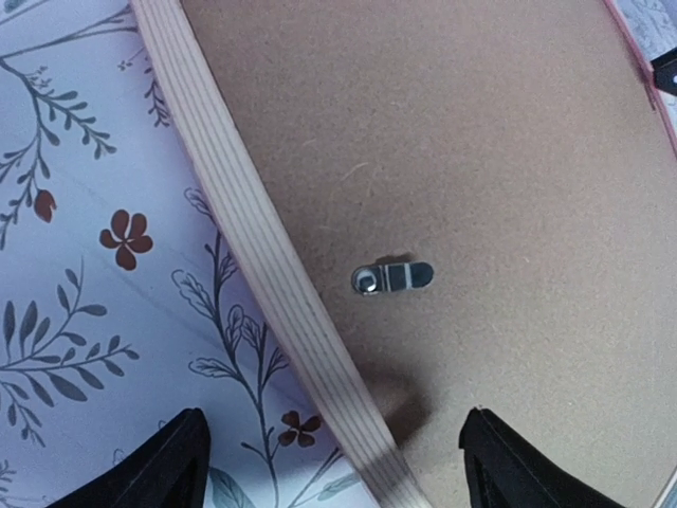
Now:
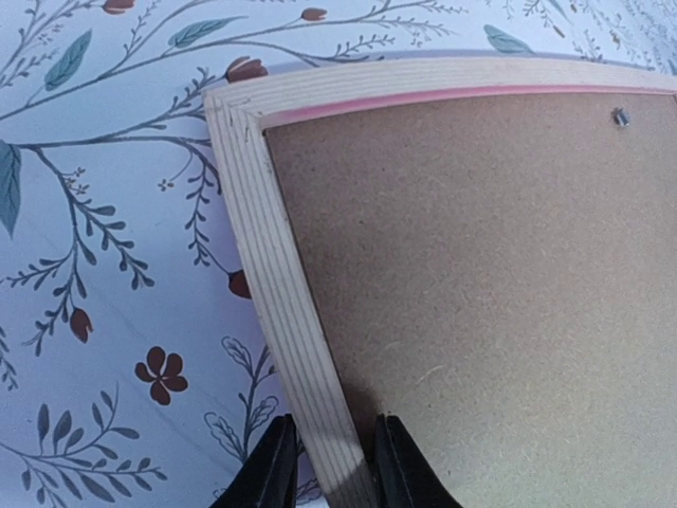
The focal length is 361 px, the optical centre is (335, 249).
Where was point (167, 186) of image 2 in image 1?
[126, 66]
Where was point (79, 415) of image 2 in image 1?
[45, 303]
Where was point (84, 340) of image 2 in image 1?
[48, 220]
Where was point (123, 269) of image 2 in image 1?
[85, 143]
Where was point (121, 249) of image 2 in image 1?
[83, 125]
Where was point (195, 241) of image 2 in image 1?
[154, 107]
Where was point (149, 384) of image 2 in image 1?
[114, 250]
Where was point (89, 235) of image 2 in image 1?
[52, 120]
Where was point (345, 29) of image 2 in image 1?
out of view
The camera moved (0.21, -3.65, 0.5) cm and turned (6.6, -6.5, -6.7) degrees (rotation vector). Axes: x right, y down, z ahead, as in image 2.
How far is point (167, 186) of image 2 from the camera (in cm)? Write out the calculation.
Match in image 1: (126, 66)
Lens distortion: too large to triangulate
Depth by eye ≈ 10.5 cm
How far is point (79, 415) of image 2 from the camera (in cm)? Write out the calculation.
Match in image 1: (45, 303)
Lens distortion: too large to triangulate
Depth by eye ≈ 8.7 cm
